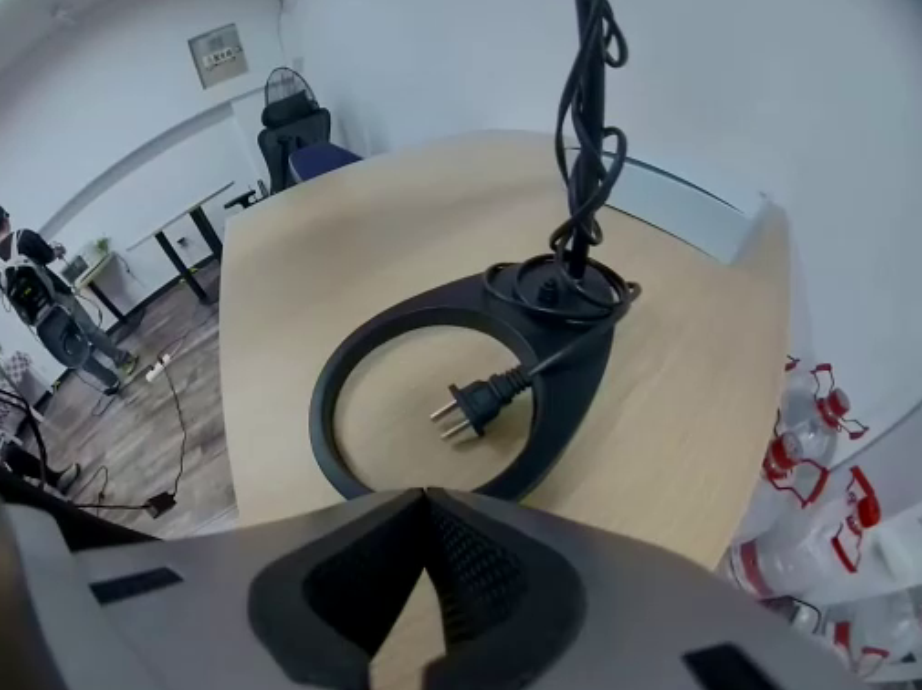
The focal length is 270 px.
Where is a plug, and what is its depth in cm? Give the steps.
Location: (475, 407)
Edge pixels: (431, 420), (514, 397)
Apparent size = √((514 - 431)² + (420 - 397)²) = 86 px
True size ≈ 4.4 cm
Distance = focal length · true size / apparent size = 270 · 4.4 / 86 = 13.8 cm
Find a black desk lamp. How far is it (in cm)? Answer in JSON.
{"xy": [552, 305], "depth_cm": 15.8}
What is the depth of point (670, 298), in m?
0.176
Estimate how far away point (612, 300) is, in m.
0.148
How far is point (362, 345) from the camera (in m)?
0.182
